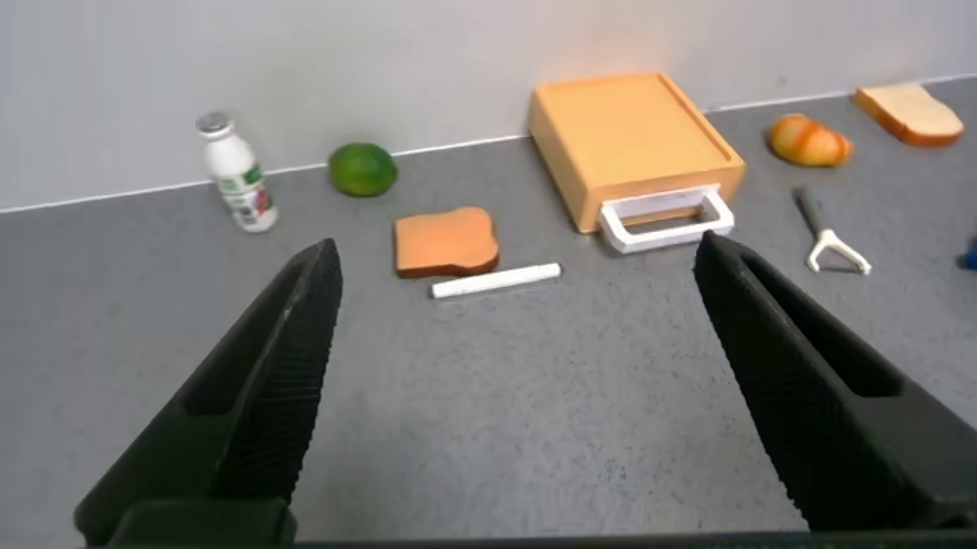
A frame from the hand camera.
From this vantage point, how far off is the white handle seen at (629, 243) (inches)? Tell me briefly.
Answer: The white handle seen at (629, 243) is at a depth of 21.0 in.
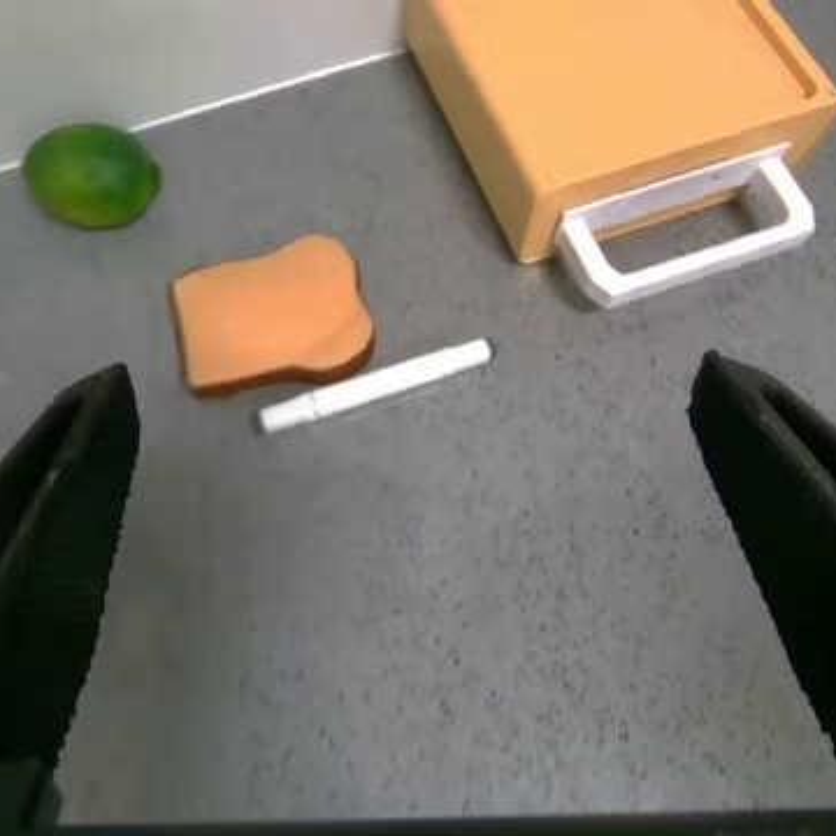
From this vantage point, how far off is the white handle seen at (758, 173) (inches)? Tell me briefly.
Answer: The white handle seen at (758, 173) is at a depth of 17.8 in.
